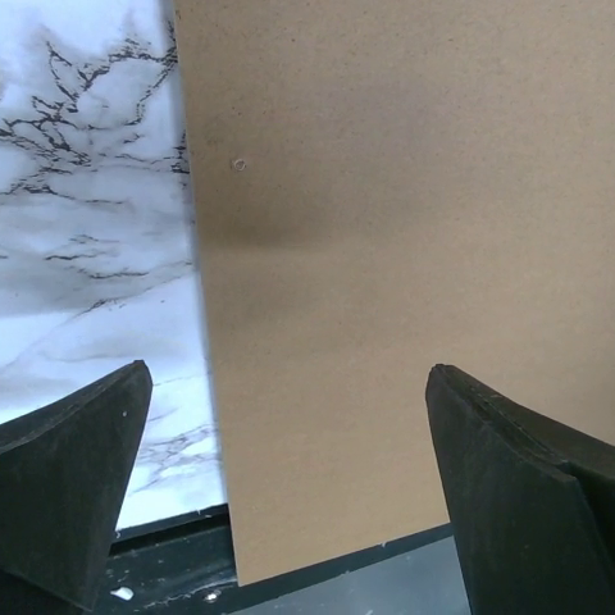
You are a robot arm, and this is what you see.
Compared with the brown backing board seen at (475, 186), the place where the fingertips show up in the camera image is lower.
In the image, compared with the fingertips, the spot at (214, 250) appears higher.
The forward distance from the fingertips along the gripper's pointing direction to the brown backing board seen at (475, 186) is 7 cm.
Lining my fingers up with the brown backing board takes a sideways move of 7 cm right.
